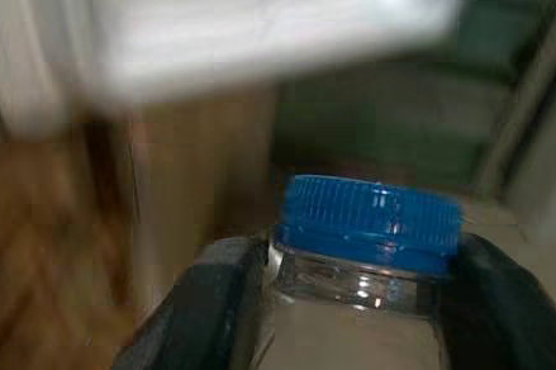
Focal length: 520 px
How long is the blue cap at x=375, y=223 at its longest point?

3.1 cm

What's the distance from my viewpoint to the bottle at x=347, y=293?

8.9 cm

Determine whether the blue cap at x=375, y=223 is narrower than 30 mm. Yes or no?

yes

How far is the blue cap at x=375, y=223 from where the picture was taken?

8.7 cm

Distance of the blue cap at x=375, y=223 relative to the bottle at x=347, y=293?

1.3 cm

